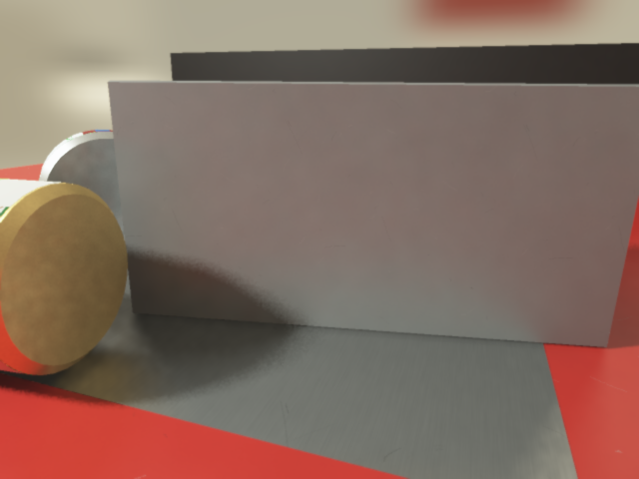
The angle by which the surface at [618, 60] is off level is 90 deg.
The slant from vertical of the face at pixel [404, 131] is 0 deg.
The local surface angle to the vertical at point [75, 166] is 0 deg.
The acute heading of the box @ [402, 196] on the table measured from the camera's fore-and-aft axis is 83 deg.
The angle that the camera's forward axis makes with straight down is 74 deg.
